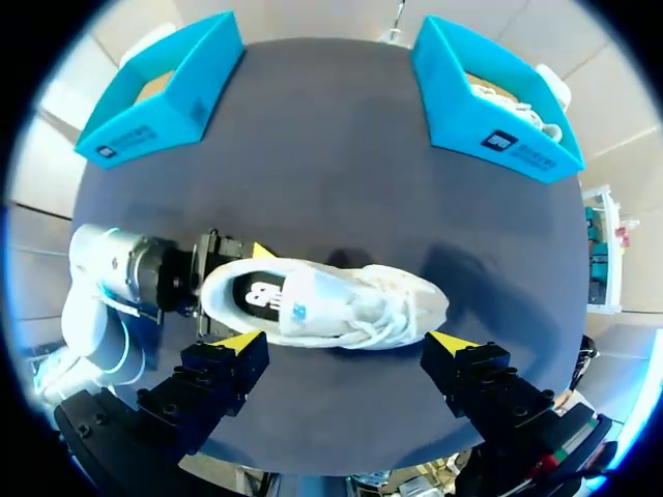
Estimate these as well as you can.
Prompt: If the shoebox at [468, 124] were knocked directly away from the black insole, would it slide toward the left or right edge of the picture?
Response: right

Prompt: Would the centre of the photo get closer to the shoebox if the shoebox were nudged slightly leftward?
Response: yes

